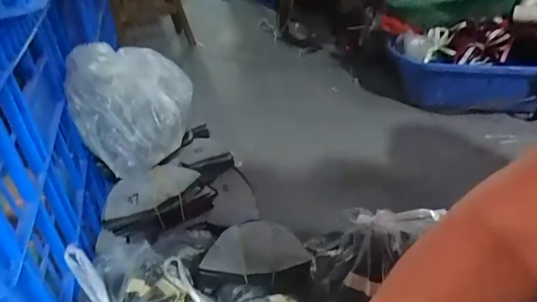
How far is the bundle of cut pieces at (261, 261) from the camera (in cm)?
59.6
